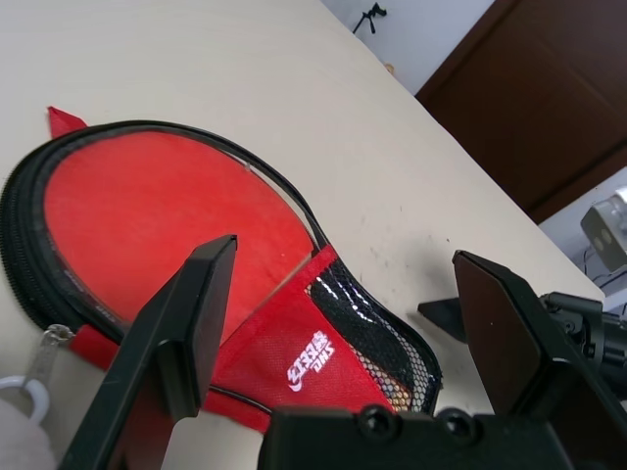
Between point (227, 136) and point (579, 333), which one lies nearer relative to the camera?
point (579, 333)

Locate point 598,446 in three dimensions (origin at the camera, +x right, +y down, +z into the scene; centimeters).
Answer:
(5.2, 3.8, 7.1)

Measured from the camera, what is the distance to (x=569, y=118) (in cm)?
180.9

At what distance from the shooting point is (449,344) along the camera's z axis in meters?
0.340

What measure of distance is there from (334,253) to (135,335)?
0.223 m

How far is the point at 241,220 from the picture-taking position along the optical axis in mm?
276

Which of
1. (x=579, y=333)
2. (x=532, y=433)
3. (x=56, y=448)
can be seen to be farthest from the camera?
(x=579, y=333)

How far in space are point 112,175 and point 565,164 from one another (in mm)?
2137

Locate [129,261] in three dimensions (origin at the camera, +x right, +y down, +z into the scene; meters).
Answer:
(-0.103, 0.013, 0.215)

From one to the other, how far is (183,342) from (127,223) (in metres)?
0.177

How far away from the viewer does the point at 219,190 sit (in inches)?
11.15

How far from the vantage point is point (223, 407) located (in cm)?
20.0

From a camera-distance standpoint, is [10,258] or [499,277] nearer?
[499,277]

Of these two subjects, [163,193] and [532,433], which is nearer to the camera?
[532,433]

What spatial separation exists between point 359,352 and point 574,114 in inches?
80.24

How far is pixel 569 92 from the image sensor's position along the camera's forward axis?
5.831 ft

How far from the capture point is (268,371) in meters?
0.220

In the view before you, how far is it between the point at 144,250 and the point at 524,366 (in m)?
0.202

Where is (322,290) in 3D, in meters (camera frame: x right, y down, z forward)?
(0.005, 0.037, 0.272)

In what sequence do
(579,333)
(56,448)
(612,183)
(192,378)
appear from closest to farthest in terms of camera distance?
(192,378) → (56,448) → (579,333) → (612,183)

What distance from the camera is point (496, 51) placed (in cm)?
187.7

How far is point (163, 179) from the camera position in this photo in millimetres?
262

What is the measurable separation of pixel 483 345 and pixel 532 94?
2137 mm
